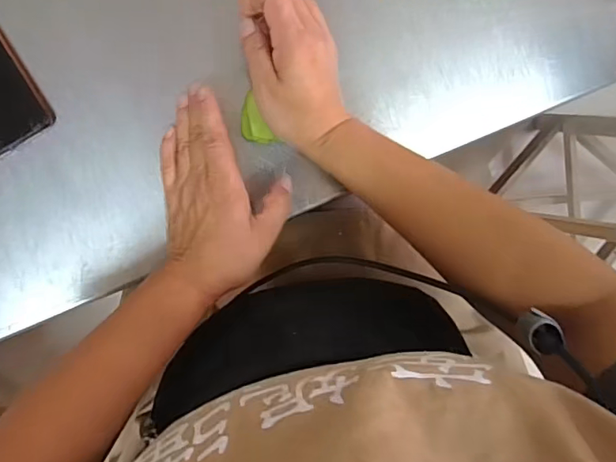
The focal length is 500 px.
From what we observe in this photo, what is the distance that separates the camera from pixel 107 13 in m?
0.40

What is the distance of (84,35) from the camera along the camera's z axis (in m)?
0.40

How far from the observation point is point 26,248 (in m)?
0.43

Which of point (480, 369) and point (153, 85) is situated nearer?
point (480, 369)

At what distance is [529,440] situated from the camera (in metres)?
0.22

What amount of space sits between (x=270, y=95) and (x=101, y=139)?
16.4 cm

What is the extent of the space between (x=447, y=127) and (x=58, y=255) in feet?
1.18

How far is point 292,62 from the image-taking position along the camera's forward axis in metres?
0.34

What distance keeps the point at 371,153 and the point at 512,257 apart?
0.12m

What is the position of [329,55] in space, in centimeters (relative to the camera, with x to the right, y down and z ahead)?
(1.7, -13.9, 37.2)

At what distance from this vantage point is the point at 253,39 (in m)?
0.36

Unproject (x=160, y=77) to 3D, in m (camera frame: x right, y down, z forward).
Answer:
(-0.128, -0.134, 0.411)

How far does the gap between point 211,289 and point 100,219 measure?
131mm

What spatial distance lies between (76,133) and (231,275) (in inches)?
7.38

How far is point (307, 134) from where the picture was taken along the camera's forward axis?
1.201 feet

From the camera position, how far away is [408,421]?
0.22 meters

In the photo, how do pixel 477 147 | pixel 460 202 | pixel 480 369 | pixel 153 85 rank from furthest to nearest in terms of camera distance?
pixel 477 147 > pixel 153 85 > pixel 460 202 > pixel 480 369

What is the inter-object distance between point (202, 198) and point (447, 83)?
243mm

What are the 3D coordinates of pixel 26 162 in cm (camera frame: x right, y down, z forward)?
(-24.2, -6.1, 41.5)

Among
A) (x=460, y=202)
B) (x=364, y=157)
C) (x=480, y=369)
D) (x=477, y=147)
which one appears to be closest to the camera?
(x=480, y=369)

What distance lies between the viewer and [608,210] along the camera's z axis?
127.7cm

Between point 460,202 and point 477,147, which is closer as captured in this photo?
point 460,202

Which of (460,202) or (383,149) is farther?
(383,149)
